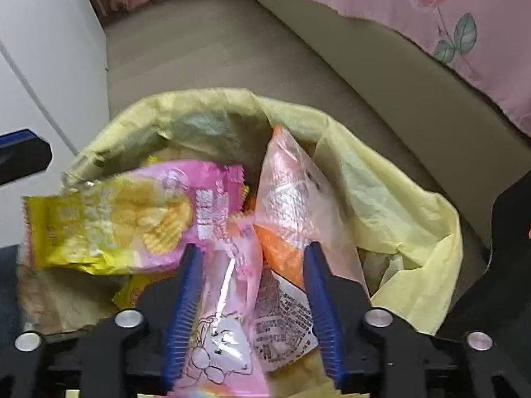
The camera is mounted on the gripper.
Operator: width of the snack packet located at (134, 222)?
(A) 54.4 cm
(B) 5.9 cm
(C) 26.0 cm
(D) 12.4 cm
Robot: (B)
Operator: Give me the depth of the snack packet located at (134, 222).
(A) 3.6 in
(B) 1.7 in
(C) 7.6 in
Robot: (C)
